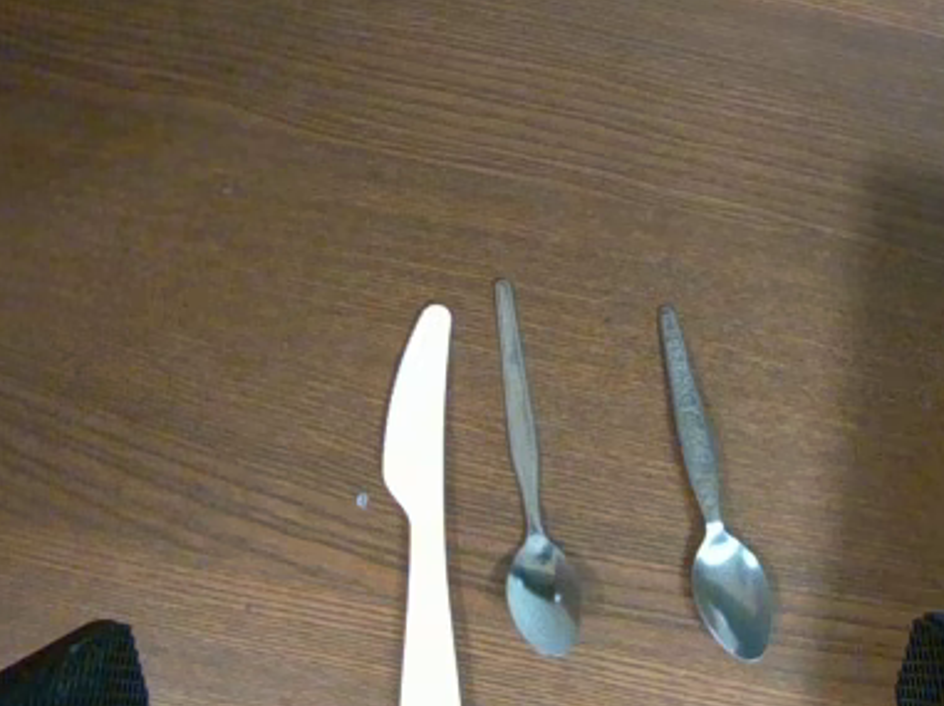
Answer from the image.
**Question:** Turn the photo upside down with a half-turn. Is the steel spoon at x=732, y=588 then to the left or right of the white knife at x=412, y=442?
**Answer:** left

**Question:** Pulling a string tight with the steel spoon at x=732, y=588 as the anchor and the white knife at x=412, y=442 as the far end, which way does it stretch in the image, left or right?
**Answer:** left

